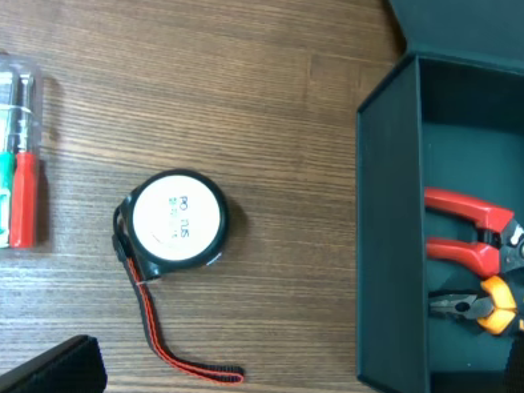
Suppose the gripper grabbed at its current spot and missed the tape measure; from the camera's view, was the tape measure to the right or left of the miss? Left.
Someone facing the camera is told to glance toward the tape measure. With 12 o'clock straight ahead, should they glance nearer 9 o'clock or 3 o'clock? 3 o'clock.
